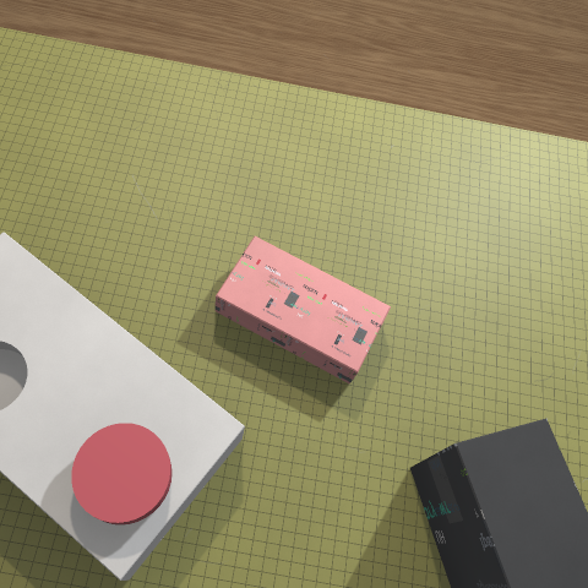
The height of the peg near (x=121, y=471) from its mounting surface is 1.5 cm.
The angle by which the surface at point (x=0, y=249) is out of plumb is 90 degrees.
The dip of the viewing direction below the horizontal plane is 65 degrees.
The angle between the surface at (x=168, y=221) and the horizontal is 0 degrees.
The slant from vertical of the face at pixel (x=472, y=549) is 0 degrees.
